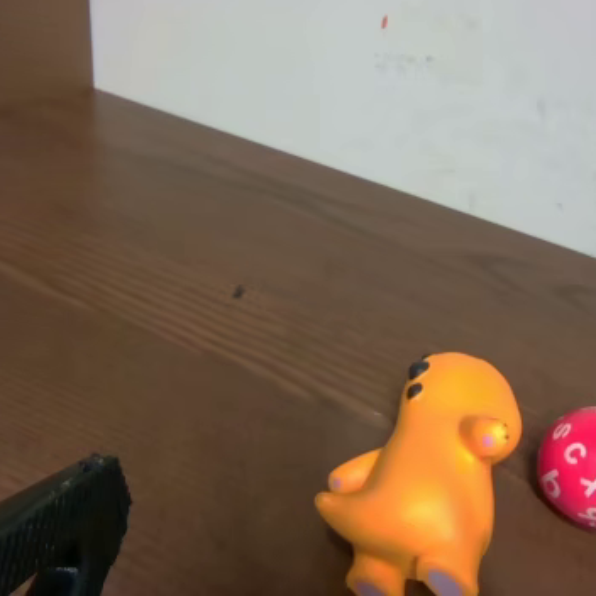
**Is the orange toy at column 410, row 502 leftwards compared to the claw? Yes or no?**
no

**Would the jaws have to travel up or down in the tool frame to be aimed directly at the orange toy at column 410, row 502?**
down

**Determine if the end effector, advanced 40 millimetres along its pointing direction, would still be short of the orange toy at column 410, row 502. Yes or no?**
yes

